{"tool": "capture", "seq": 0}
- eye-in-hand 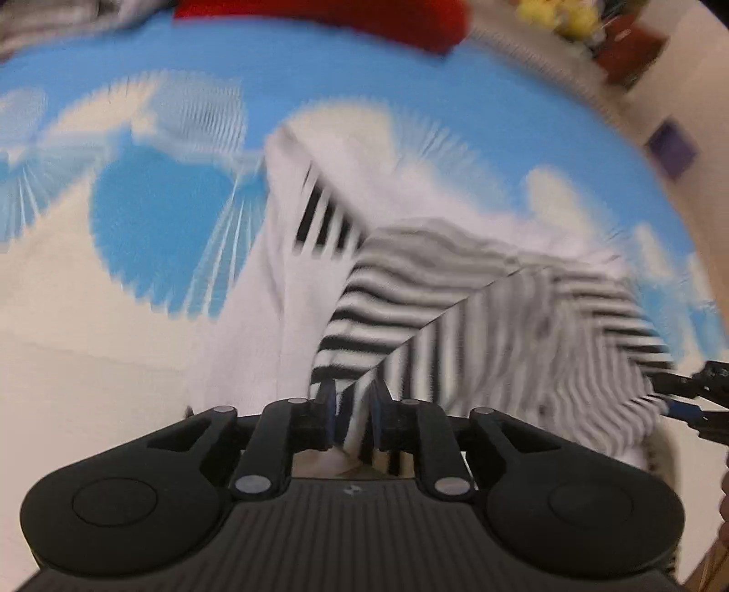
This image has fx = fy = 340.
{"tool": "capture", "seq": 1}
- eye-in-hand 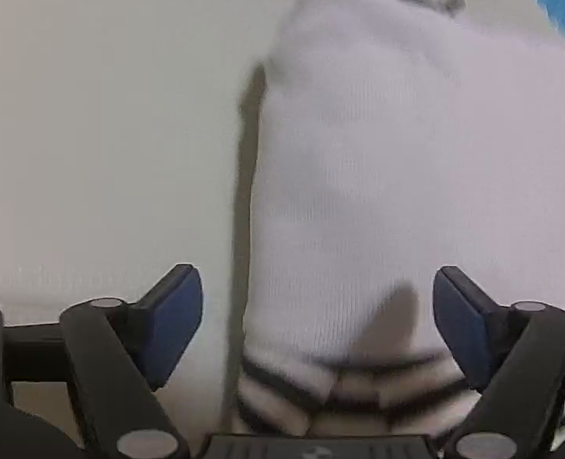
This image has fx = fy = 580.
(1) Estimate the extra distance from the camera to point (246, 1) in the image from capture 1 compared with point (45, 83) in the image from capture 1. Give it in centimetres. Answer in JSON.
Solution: {"answer_cm": 6.3}
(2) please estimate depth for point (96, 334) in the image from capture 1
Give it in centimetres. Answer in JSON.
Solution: {"answer_cm": 9.5}
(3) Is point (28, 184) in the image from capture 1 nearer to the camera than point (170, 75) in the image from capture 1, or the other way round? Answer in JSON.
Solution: {"answer": "point (28, 184) in the image from capture 1"}
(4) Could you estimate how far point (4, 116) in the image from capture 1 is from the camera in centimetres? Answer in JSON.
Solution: {"answer_cm": 22.0}
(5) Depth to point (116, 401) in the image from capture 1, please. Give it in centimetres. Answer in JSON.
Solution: {"answer_cm": 7.5}
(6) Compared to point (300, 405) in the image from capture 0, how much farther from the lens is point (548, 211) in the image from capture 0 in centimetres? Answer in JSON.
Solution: {"answer_cm": 24.8}
